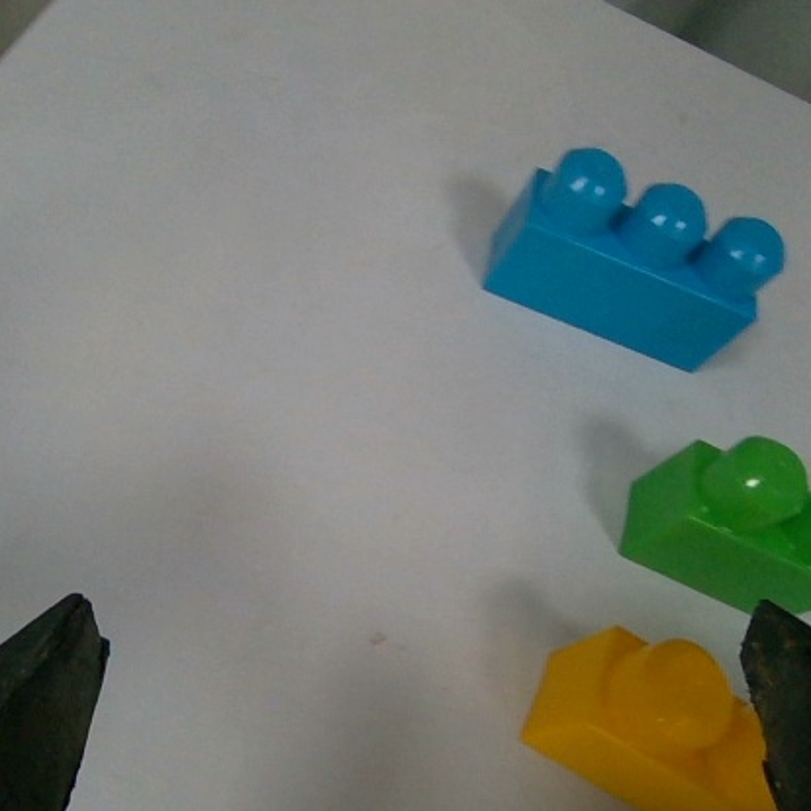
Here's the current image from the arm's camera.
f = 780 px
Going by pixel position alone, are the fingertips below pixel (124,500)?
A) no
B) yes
B)
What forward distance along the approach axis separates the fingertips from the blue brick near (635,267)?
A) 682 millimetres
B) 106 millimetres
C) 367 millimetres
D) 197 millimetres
D)
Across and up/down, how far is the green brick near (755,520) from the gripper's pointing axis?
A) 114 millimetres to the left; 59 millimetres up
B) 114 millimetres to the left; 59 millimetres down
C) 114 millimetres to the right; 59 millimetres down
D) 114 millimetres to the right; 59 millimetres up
C)
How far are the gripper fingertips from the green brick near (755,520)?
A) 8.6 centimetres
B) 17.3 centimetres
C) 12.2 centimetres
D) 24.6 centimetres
B)
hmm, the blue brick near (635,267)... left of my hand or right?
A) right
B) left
A)
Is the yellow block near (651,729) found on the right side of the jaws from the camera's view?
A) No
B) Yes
B)
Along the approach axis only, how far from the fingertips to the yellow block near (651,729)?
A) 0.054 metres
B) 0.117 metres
A)
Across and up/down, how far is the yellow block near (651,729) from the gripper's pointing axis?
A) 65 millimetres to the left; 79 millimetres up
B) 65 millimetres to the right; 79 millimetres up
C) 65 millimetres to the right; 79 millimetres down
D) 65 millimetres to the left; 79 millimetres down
C)
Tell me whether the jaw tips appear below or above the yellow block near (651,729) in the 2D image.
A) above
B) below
A)
